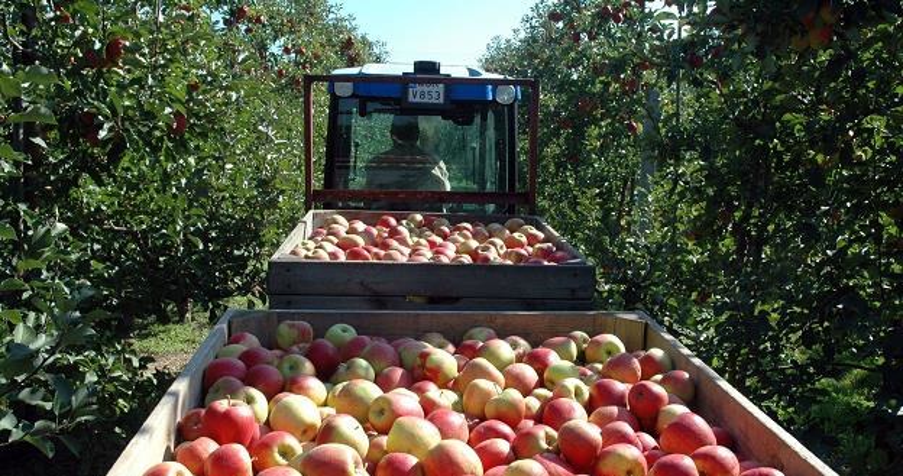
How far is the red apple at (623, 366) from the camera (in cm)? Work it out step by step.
Endpoints: (601, 370), (641, 370)
True size ≈ 11.8 cm
Size in the image = 641 − 601 = 40 px
Focal length ≈ 910 px
Distance from the camera = focal length × true size / size in the image = 910 × 11.8 / 40 = 268.4 cm
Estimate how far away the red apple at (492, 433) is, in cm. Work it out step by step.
Endpoints: (469, 437), (515, 432)
True size ≈ 11.8 cm
Size in the image = √((515 − 469)² + (437 − 432)²) = 46 px
Distance from the camera = focal length × true size / size in the image = 910 × 11.8 / 46 = 233.4 cm
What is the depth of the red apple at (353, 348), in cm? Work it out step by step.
Endpoints: (341, 359), (368, 337)
True size ≈ 11.2 cm
Size in the image = √((368 − 341)² + (359 − 337)²) = 35 px
Distance from the camera = focal length × true size / size in the image = 910 × 11.2 / 35 = 291.2 cm
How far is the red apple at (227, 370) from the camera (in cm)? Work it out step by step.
Endpoints: (202, 379), (246, 367)
True size ≈ 13.0 cm
Size in the image = √((246 − 202)² + (379 − 367)²) = 46 px
Distance from the camera = focal length × true size / size in the image = 910 × 13.0 / 46 = 257.2 cm
